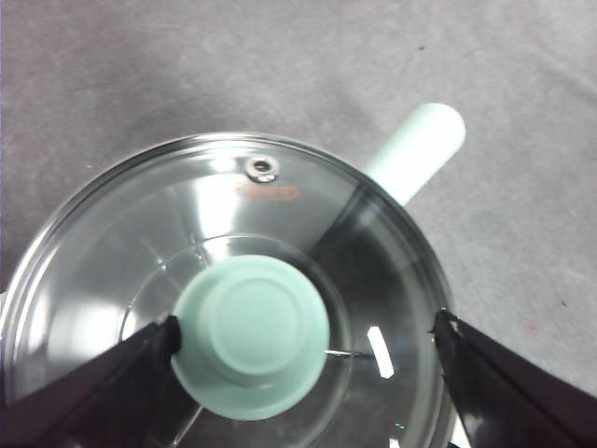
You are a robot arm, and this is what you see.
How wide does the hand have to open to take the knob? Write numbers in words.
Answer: Forty-three millimetres.
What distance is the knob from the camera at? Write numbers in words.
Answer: One hundred thirteen millimetres.
